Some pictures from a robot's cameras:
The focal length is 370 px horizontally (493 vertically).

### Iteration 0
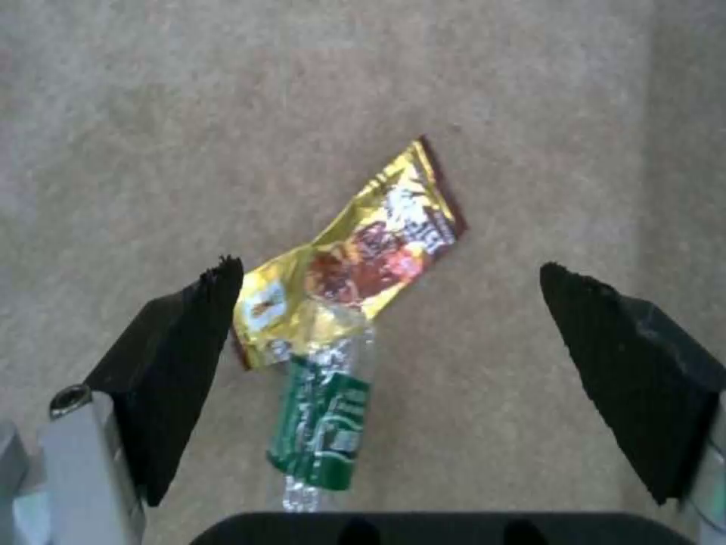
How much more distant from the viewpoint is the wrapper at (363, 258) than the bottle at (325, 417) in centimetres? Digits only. 7.9
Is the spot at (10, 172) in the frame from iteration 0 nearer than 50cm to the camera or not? yes
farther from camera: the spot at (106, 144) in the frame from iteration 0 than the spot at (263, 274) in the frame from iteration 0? yes

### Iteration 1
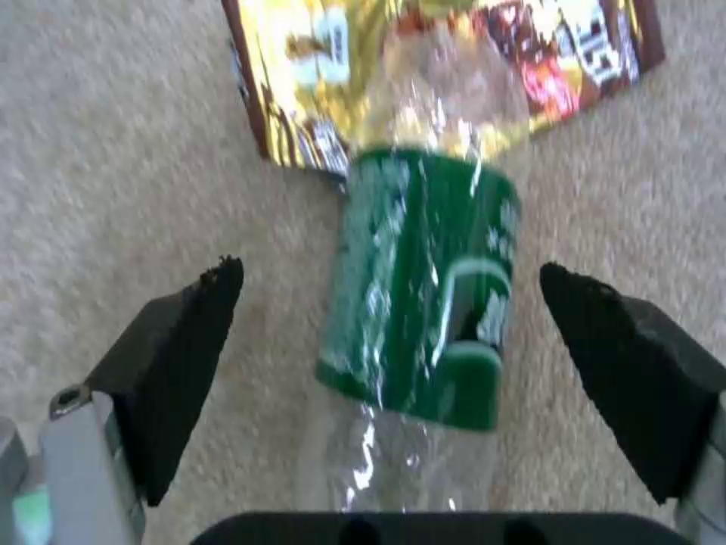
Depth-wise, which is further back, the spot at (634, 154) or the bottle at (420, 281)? spot at (634, 154)
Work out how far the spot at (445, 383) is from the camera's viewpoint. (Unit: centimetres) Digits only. 9.5
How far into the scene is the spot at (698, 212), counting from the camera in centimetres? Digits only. 18.1

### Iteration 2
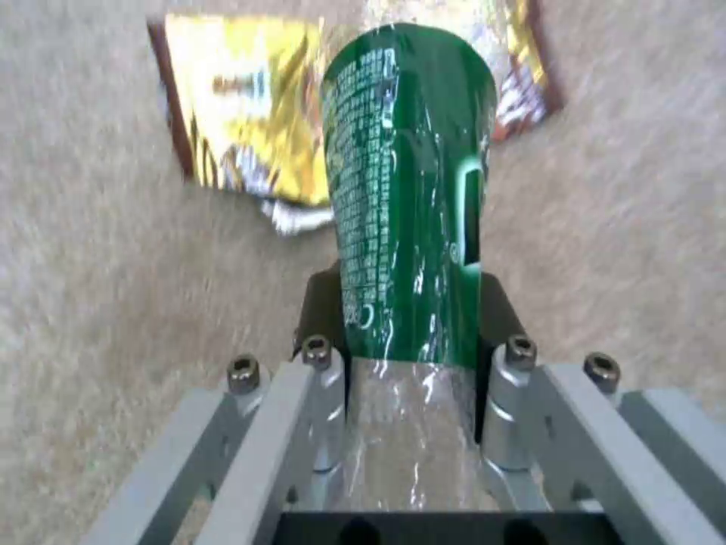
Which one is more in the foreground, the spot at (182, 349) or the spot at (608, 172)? spot at (182, 349)

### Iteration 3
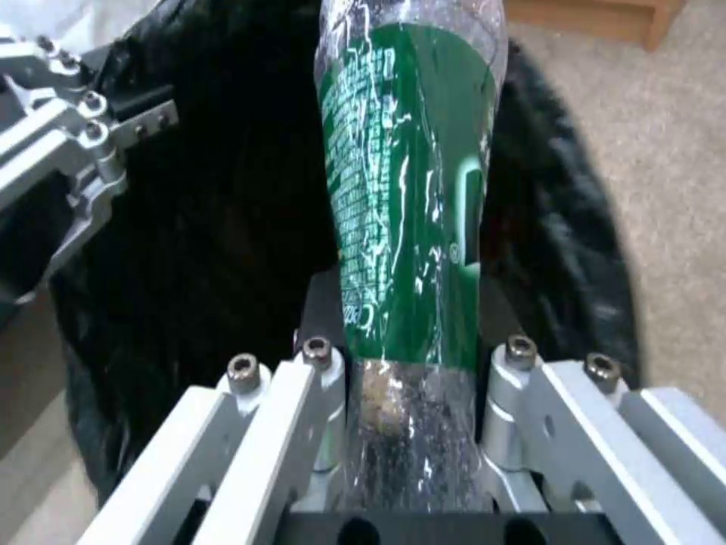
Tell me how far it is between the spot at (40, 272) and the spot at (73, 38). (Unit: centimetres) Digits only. 38.8
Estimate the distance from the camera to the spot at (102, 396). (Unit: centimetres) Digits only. 19.2
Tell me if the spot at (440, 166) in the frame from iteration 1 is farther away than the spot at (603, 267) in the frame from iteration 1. no
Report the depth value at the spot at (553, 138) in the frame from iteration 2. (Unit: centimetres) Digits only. 18.8
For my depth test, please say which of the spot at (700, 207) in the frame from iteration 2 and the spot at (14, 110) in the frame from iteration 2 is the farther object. spot at (700, 207) in the frame from iteration 2
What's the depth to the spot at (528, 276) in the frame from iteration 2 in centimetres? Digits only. 17.0
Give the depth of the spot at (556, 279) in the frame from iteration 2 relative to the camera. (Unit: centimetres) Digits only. 17.1
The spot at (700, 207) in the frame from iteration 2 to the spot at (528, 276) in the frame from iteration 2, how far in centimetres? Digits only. 10.2
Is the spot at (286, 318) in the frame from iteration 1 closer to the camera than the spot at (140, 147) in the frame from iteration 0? yes
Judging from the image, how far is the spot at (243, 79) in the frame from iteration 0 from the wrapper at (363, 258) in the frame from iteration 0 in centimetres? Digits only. 17.3
